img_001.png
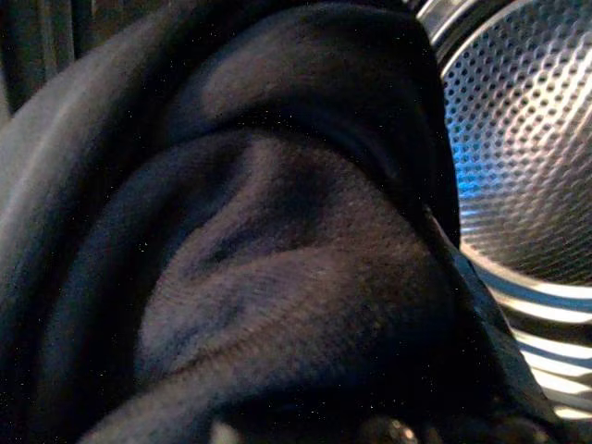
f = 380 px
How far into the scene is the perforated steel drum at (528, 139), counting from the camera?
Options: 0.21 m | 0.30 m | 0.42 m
0.42 m
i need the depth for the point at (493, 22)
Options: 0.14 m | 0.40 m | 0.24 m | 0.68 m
0.40 m
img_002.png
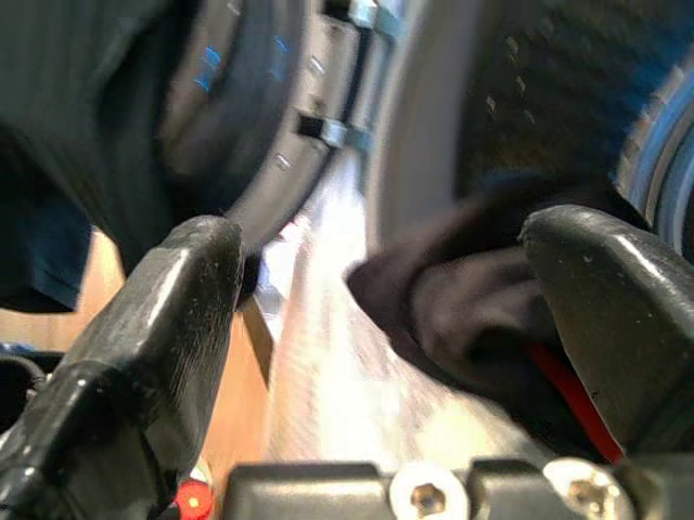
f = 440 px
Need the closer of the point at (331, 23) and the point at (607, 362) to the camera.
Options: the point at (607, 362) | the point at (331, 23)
the point at (607, 362)
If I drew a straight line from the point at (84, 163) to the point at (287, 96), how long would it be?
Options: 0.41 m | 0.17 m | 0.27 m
0.17 m
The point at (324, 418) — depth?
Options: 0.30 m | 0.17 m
0.30 m
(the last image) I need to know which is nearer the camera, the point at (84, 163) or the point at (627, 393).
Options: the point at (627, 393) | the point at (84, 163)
the point at (627, 393)
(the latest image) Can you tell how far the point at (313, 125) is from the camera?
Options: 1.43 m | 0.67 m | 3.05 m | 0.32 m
0.32 m
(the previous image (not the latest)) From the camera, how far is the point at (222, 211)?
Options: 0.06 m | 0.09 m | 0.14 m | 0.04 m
0.06 m
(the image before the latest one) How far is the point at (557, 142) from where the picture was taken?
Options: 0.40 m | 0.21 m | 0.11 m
0.40 m
